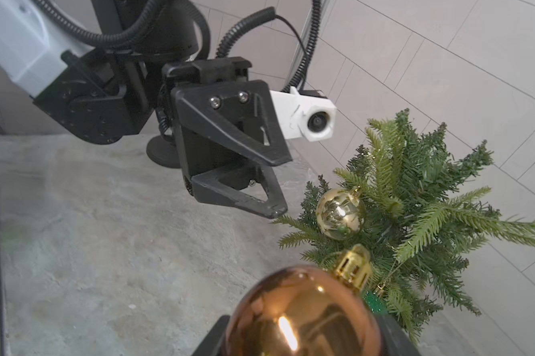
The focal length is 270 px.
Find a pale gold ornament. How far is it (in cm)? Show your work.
Location: (340, 214)
Edges: (337, 188), (338, 239)
Apparent span = sqrt((338 - 337)^2 + (239 - 188)^2) = 51 px
Real span: about 5.4 cm
Distance = focal length * real span / apparent span = 270 * 5.4 / 51 = 28.6 cm
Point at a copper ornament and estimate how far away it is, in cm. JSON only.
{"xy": [301, 334], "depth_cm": 7.0}
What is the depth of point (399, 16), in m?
0.67
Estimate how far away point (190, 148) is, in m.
0.20
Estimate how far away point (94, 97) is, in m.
0.24
